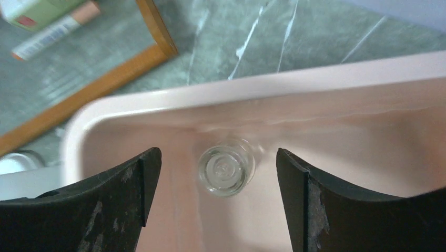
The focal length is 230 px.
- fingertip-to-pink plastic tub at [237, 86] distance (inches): 2.1
